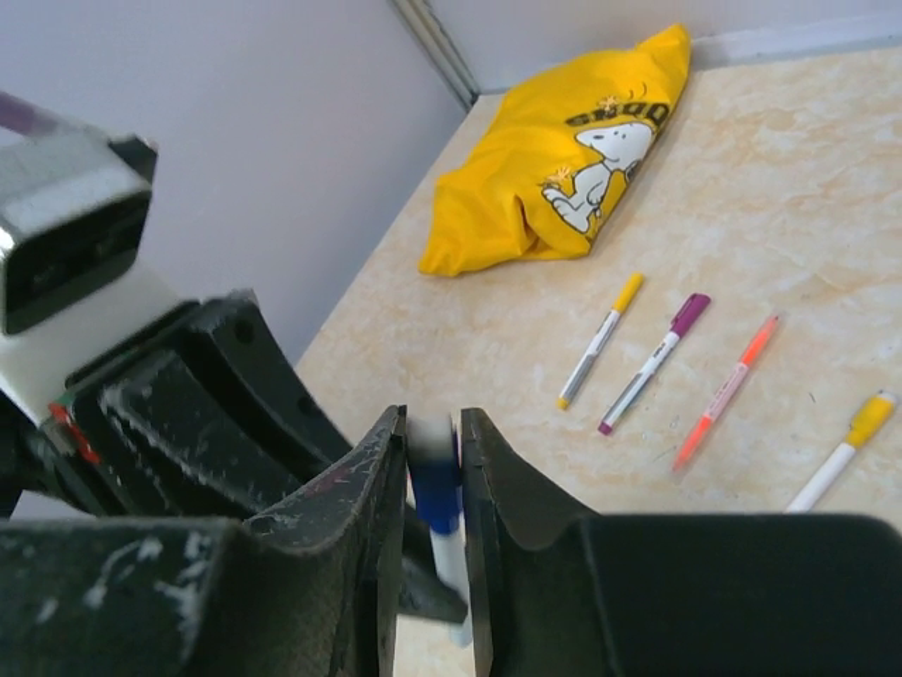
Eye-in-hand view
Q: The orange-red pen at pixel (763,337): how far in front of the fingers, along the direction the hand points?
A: Looks like 18.2 centimetres.
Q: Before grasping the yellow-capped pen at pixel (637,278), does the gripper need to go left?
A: no
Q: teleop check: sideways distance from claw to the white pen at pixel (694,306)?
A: Probably 20.1 centimetres to the right.
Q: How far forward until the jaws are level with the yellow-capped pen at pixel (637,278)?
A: 28.0 centimetres in the pointing direction.
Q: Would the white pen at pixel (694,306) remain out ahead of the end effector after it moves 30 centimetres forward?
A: no
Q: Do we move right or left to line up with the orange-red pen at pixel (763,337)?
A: Right, I think.
